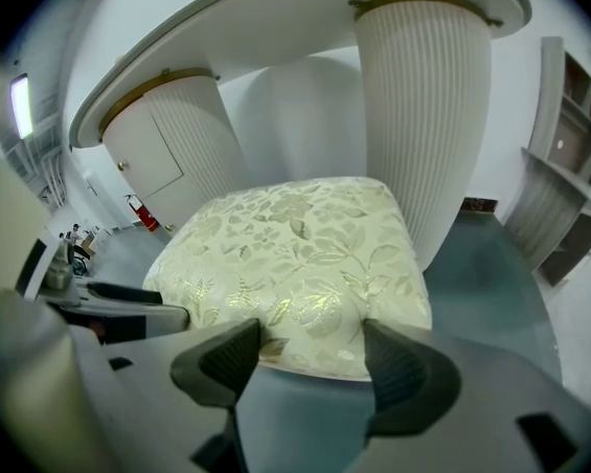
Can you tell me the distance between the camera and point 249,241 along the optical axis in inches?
5.17

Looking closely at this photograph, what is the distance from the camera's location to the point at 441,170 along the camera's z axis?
21.3cm

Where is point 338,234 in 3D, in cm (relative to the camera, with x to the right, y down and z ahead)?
(3.2, -0.1, 11.3)

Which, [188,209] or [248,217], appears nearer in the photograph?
[248,217]

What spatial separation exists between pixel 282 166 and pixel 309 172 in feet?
0.451

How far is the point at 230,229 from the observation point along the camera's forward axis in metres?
0.145

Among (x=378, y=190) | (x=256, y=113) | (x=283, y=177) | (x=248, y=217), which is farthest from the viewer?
(x=283, y=177)

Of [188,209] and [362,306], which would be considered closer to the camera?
[362,306]

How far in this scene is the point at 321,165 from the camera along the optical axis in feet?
2.342

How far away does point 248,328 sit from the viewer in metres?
0.078

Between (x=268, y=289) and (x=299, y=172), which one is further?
(x=299, y=172)

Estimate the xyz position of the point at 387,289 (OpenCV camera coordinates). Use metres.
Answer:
(0.058, 0.034, 0.088)

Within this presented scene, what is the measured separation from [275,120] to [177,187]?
19.99 inches

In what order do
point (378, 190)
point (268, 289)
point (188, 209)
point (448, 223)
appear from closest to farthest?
1. point (268, 289)
2. point (378, 190)
3. point (448, 223)
4. point (188, 209)

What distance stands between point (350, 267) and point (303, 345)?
58mm

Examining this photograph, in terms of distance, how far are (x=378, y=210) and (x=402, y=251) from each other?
38mm

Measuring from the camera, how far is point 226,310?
0.104 metres

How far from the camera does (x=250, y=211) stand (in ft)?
0.502

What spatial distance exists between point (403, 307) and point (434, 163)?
29.4 centimetres

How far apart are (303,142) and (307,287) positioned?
0.723m

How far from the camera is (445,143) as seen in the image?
0.182 m

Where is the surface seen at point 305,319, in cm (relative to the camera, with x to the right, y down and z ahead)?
(0.6, 5.0, 8.8)

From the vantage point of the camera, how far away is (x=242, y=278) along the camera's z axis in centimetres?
11.2
